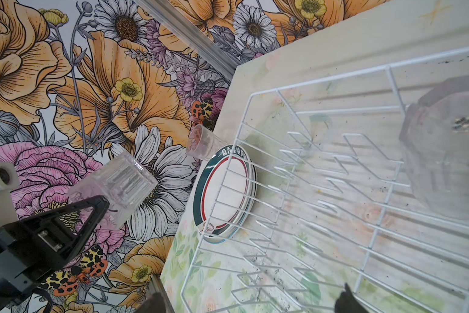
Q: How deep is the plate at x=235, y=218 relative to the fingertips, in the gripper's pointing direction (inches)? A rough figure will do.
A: 10 inches
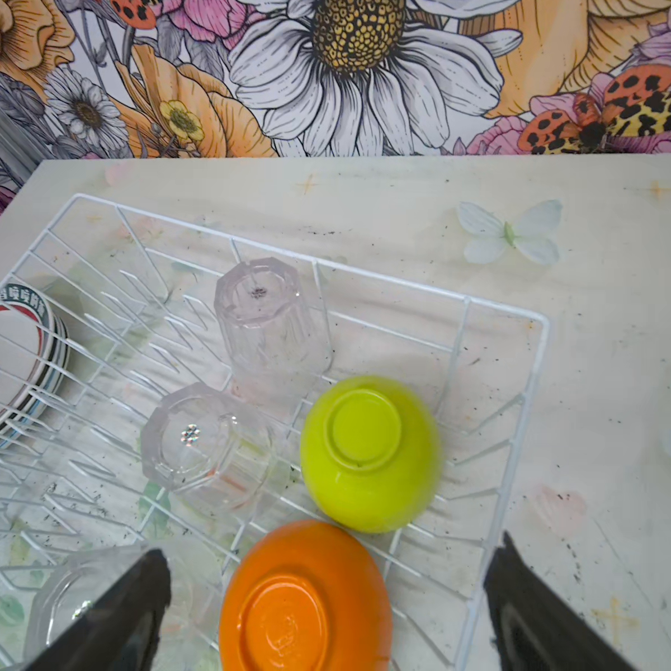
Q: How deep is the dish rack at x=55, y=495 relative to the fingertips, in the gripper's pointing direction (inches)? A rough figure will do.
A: 8 inches
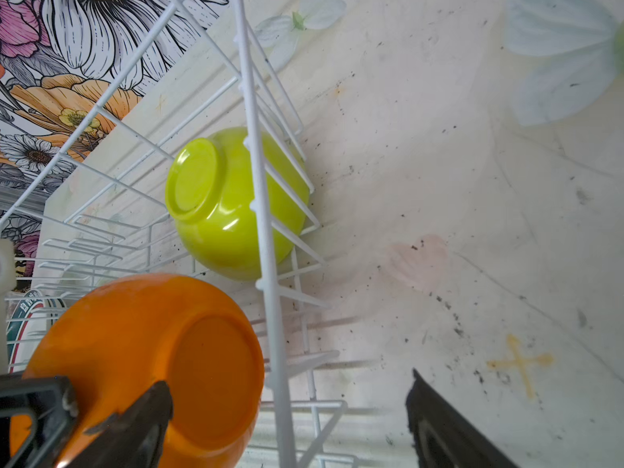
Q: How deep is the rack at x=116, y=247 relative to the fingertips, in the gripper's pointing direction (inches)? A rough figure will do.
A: 12 inches
